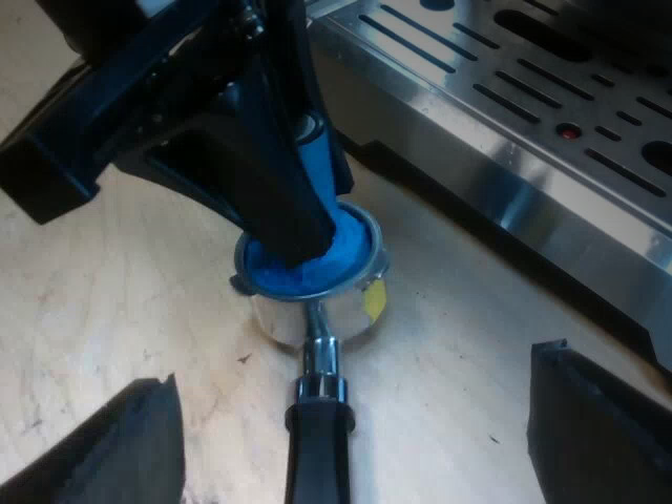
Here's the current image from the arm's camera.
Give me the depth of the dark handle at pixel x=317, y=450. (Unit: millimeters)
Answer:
approx. 217 mm
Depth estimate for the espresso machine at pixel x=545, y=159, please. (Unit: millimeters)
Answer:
approx. 264 mm
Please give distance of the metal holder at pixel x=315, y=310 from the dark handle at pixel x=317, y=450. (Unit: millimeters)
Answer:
approx. 52 mm
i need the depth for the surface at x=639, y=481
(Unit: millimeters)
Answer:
approx. 80 mm
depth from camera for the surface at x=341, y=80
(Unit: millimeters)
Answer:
approx. 320 mm
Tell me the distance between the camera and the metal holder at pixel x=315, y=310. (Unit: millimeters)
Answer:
approx. 243 mm
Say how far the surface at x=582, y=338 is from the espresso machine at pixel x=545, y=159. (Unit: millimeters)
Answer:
approx. 77 mm
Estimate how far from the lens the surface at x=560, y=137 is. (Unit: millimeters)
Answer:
approx. 272 mm
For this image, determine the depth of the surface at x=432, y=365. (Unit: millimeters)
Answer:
approx. 265 mm
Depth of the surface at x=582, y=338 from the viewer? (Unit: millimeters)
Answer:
approx. 273 mm
